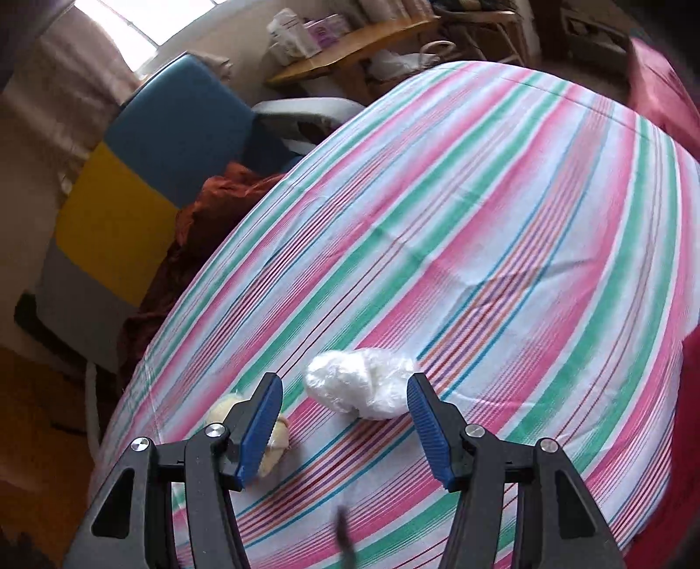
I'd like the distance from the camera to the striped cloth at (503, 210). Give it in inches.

6.9

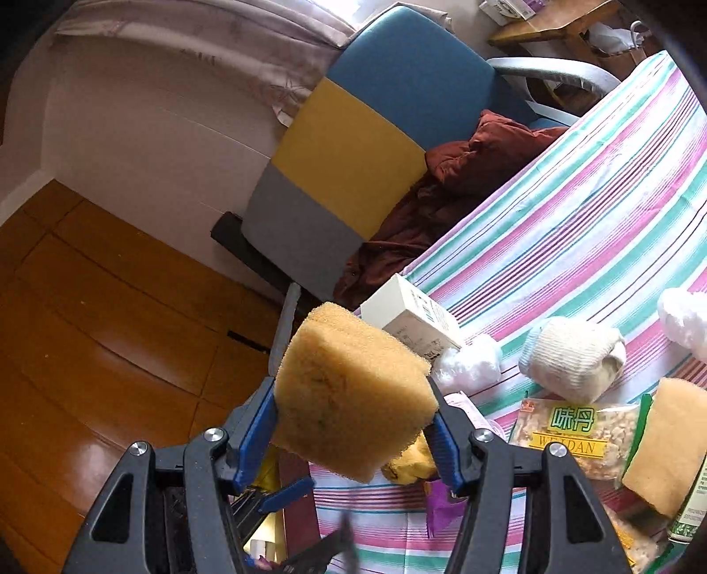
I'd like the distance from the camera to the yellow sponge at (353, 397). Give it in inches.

3.7

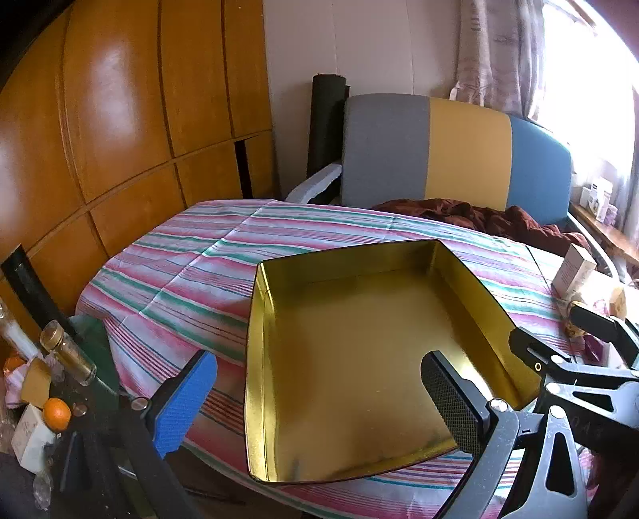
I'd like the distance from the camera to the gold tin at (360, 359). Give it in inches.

10.2

